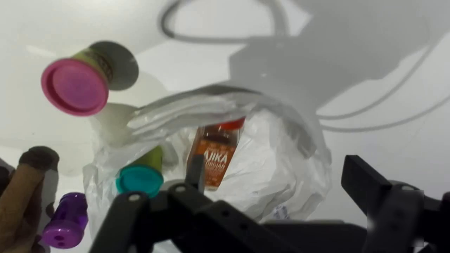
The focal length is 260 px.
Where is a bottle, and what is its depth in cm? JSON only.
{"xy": [216, 140], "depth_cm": 27.7}
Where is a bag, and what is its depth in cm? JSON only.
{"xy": [275, 185], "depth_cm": 37.2}
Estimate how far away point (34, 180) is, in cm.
29.5
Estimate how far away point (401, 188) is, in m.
0.12
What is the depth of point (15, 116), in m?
0.28
